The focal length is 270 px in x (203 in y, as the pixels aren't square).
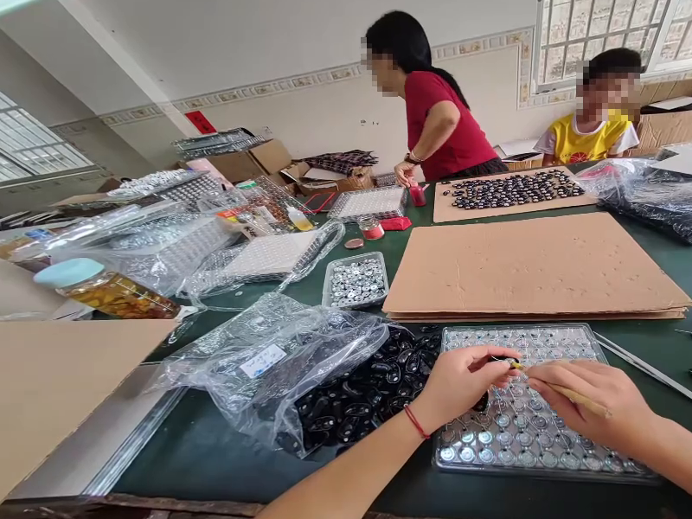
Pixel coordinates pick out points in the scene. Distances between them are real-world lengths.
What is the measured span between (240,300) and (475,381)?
55.2 centimetres

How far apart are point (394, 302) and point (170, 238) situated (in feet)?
1.968

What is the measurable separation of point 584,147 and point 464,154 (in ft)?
1.941

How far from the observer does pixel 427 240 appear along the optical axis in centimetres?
54.3

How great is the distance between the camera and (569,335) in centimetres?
26.7

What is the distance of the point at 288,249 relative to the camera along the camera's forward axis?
2.393ft

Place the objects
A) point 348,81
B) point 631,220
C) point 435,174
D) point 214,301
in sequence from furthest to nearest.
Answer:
1. point 348,81
2. point 435,174
3. point 214,301
4. point 631,220

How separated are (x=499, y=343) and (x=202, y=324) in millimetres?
563

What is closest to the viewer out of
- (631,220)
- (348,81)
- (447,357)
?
(447,357)

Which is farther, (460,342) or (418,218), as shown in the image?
(418,218)

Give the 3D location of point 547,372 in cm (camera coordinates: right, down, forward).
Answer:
(15.5, 12.0, 17.1)

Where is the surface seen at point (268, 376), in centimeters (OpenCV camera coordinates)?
(-8.9, 19.5, 38.0)

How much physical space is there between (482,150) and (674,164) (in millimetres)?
546

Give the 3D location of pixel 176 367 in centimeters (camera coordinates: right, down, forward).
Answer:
(-22.5, 20.7, 47.6)

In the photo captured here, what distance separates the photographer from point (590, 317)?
27.2 centimetres

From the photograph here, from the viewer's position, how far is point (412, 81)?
0.787 meters

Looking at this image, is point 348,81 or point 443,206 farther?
point 348,81

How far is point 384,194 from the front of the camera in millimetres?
835

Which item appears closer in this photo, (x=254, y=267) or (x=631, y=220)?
(x=631, y=220)

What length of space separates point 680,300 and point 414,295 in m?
0.361

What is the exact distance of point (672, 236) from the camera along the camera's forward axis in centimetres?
33.1

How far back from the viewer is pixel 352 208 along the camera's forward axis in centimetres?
82.8

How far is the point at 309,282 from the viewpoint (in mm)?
627
